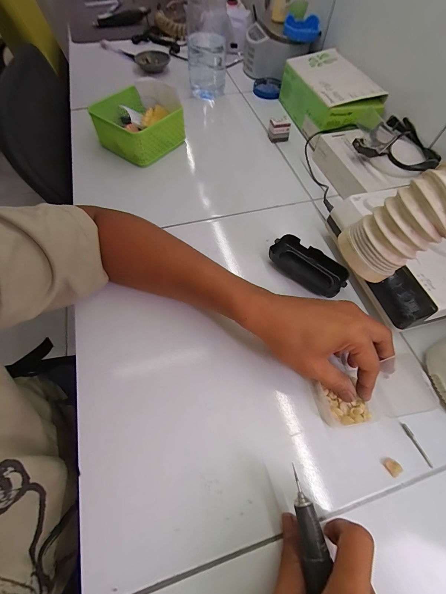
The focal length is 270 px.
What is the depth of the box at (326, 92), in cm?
55.9
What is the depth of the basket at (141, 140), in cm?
50.5
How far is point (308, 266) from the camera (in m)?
0.365
